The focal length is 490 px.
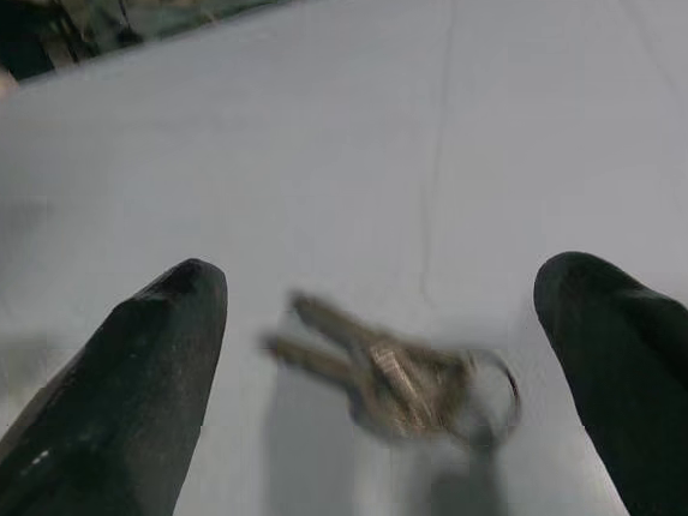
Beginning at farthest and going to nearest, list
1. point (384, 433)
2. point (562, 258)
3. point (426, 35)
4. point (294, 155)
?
point (426, 35) → point (294, 155) → point (384, 433) → point (562, 258)

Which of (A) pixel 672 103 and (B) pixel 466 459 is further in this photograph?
(A) pixel 672 103

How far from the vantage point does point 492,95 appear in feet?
0.74

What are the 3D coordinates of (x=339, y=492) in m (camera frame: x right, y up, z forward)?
(-0.001, -0.053, 0.111)

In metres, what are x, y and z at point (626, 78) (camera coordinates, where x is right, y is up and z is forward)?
(0.138, 0.088, 0.234)

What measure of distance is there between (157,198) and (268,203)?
43 mm

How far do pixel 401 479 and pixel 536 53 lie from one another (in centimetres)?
23.3

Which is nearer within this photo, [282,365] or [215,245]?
[282,365]

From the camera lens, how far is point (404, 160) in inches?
7.66

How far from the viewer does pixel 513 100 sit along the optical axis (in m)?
0.22

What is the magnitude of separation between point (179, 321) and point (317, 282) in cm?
7.7

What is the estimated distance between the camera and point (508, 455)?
0.372ft

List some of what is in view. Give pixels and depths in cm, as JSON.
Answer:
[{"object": "keys", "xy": [402, 381], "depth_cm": 12.7}]

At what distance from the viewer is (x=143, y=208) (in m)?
0.18

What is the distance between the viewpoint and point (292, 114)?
0.22 metres

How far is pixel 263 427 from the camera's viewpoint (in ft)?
0.40

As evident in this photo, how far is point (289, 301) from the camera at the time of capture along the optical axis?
0.15 metres
